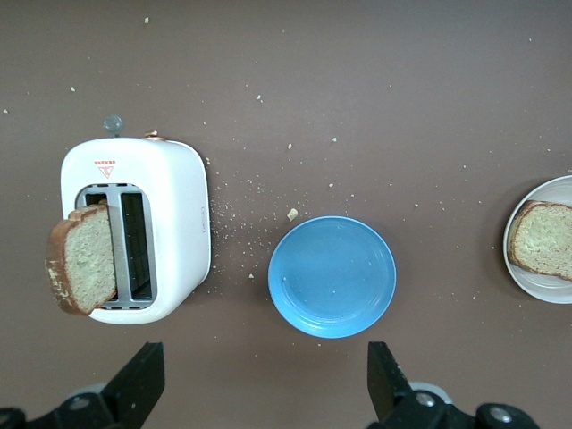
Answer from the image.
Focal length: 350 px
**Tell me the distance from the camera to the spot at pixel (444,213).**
approximately 53.8cm

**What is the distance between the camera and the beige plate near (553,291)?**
approximately 53.6cm

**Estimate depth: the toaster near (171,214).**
approximately 39.7cm

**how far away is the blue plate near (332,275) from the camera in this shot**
approximately 55.5cm

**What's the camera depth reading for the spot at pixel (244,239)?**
approximately 55.6cm

